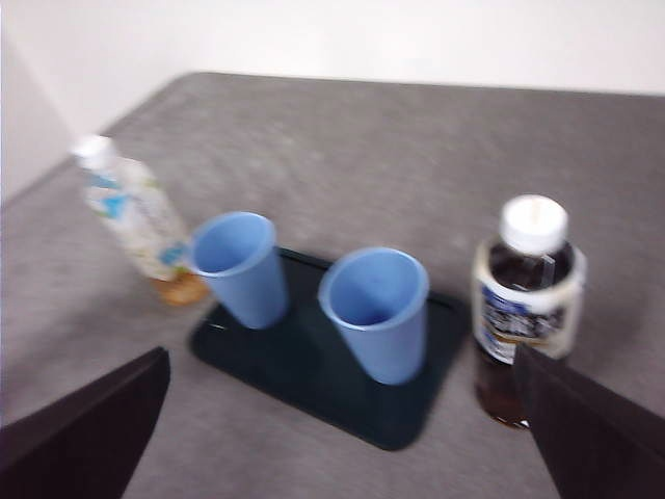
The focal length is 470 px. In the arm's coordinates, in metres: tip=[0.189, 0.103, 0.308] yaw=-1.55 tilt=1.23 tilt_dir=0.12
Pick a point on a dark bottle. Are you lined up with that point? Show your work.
Dark bottle: pixel (525, 313)
Spot straight below the gripper: below the picture
Error right in the picture ≈ 0.075 m
Error up in the picture ≈ 0.103 m
Picture right, in the arm's axes = (cos(yaw), sin(yaw)) = (cos(-1.55), sin(-1.55)) = (0.021, -1.000)
Picture up, in the arm's axes = (-sin(yaw), cos(yaw)) = (1.000, 0.021)
Move = error right × picture right + error up × picture up = 0.075 × (0.021, -1.000) + 0.103 × (1.000, 0.021) = (0.105, -0.073) m
New position = tip + move = (0.189, 0.103) + (0.105, -0.073) = (0.294, 0.030) m
Distance to move = √(0.105² + (-0.073)²) = 0.128 m
Lined up (within 0.02 m)? 0.128 ≥ 0.02, so no
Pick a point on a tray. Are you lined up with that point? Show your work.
Tray: pixel (313, 375)
Spot straight below the gripper: below the picture
Error right in the picture ≈ -0.096 m
Error up in the picture ≈ 0.179 m
Picture right, in the arm's axes = (cos(yaw), sin(yaw)) = (cos(-1.55), sin(-1.55)) = (0.021, -1.000)
Picture up, in the arm's axes = (-sin(yaw), cos(yaw)) = (1.000, 0.021)
Move = error right × picture right + error up × picture up = -0.096 × (0.021, -1.000) + 0.179 × (1.000, 0.021) = (0.177, 0.100) m
New position = tip + move = (0.189, 0.103) + (0.177, 0.100) = (0.366, 0.203) m
Distance to move = √(0.177² + 0.100²) = 0.203 m
Lined up (within 0.02 m)? 0.203 ≥ 0.02, so no
